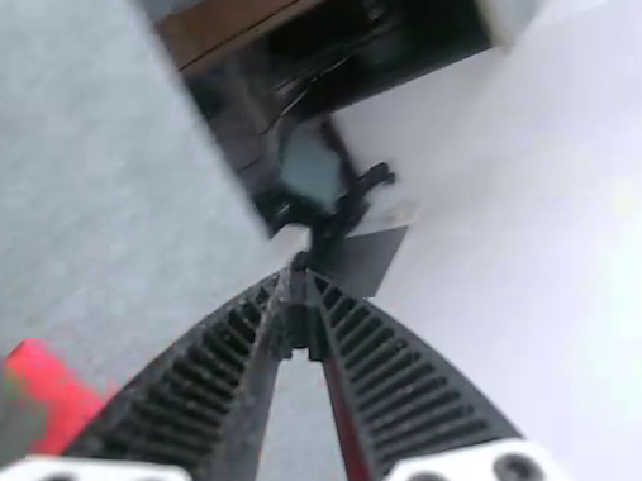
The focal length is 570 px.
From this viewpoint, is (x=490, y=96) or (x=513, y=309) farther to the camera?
(x=490, y=96)

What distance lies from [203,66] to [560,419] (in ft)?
3.857

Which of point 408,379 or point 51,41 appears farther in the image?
point 51,41

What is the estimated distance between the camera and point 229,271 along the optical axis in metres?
0.459

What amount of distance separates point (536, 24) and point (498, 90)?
0.198 m

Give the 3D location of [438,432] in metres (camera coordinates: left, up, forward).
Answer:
(-0.017, -0.028, 0.086)

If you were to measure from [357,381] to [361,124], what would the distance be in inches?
69.58

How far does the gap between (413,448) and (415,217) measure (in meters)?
1.459

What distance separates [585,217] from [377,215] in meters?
0.643

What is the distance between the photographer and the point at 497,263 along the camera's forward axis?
1.145m

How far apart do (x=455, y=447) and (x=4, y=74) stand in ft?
1.153

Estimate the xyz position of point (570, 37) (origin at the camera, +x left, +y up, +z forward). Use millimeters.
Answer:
(-653, 532, 1463)

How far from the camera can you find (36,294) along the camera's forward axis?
1.095ft

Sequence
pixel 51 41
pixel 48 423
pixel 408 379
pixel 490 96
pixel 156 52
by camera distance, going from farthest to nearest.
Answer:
pixel 490 96
pixel 156 52
pixel 51 41
pixel 48 423
pixel 408 379

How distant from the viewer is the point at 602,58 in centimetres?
140.9

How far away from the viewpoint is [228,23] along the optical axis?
1.422m

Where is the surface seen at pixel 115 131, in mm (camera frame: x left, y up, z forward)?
(140, 75, 395)

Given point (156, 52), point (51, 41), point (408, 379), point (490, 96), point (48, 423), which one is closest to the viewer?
point (408, 379)

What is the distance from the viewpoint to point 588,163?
1242mm

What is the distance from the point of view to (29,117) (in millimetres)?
348

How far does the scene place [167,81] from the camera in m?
0.441

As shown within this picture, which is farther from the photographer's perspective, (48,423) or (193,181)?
(193,181)

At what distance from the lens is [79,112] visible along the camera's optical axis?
1.231ft
